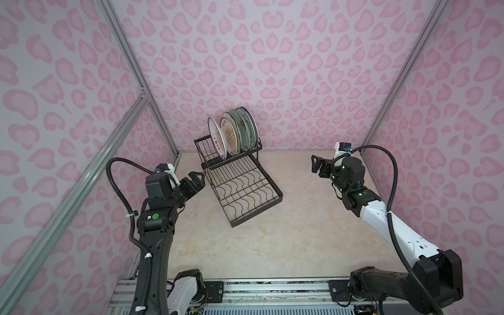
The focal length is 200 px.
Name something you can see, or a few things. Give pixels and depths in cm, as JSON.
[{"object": "dark green rim plate", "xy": [256, 136], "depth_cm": 85.6}, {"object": "white plate quatrefoil emblem", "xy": [252, 143], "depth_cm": 88.4}, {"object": "black wire dish rack", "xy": [249, 189], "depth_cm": 103.5}]
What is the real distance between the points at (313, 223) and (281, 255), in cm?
21.7
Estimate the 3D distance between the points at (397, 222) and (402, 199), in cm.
56.0
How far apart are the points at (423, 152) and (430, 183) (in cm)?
12.8
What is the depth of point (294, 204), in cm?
99.2
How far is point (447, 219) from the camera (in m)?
0.728
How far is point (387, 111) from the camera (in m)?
1.016
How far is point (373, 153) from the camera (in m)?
1.174
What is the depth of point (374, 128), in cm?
111.7
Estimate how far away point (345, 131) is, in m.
1.168
